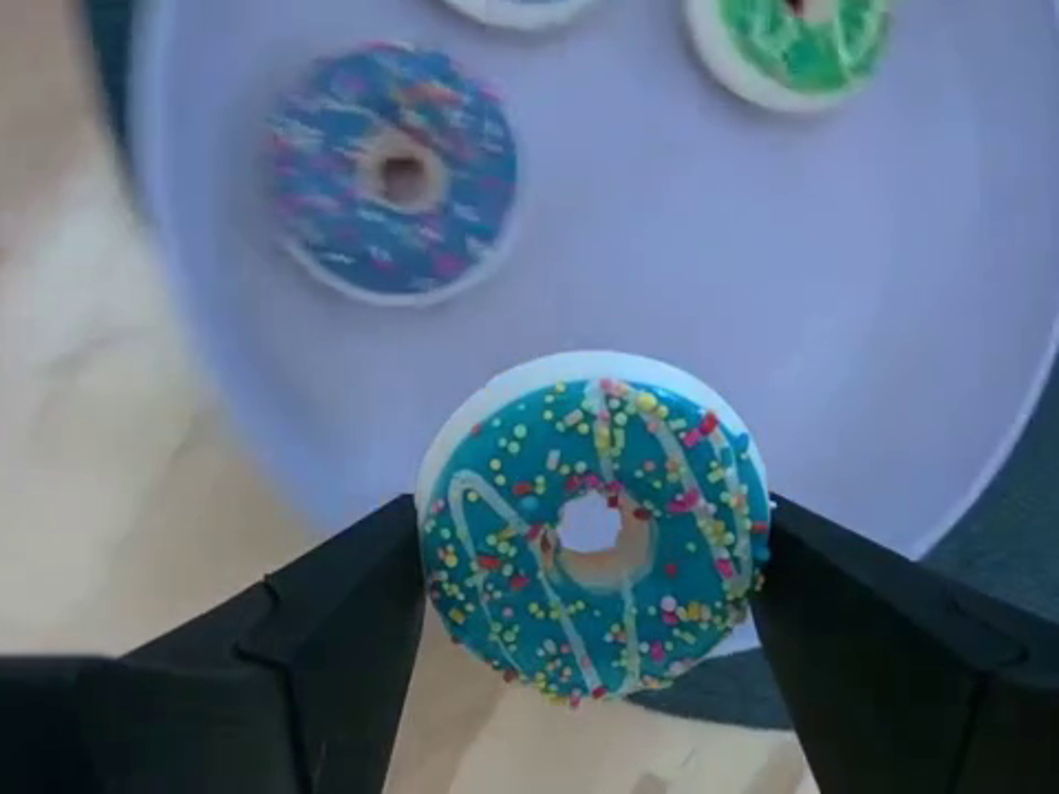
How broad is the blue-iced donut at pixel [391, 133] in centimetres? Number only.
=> 4.5
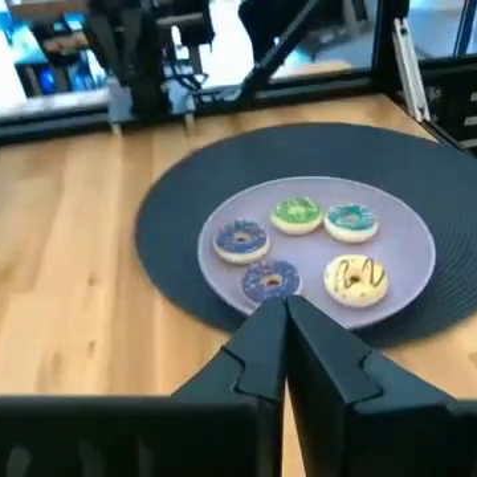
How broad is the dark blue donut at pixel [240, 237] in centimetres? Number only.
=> 4.5
